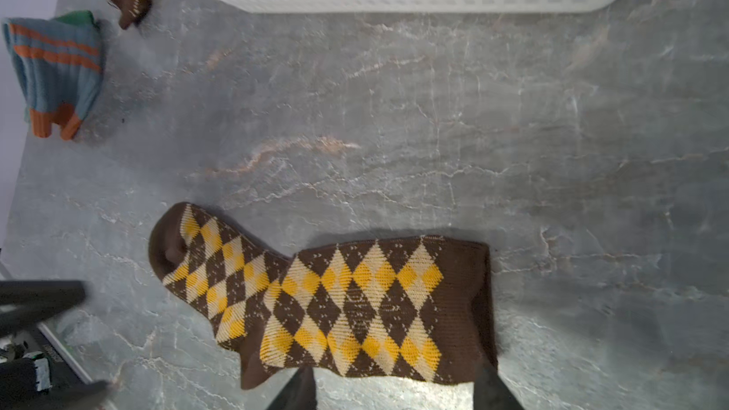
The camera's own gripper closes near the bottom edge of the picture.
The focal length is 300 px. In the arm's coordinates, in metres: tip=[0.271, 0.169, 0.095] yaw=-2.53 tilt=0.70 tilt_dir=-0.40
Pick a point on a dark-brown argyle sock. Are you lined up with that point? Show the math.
Dark-brown argyle sock: pixel (346, 306)
Where the gripper would land, going straight down: (447, 330)
Offset right in the picture ≈ -0.064 m
Offset up in the picture ≈ 0.007 m
Picture right, in the arm's axes = (cos(yaw), sin(yaw)) = (cos(-2.53), sin(-2.53)) = (-0.819, -0.574)
Picture up, in the arm's axes = (-sin(yaw), cos(yaw)) = (0.574, -0.819)
Move = offset right · picture right + offset up · picture up = -0.064 · (-0.819, -0.574) + 0.007 · (0.574, -0.819) = (0.056, 0.031) m
New position = tip + move = (0.271, 0.169) + (0.056, 0.031) = (0.327, 0.200) m
Length of the move = √(0.056² + 0.031²) = 0.064 m
Lined up (within 0.02 m)? 0.064 ≥ 0.02, so no
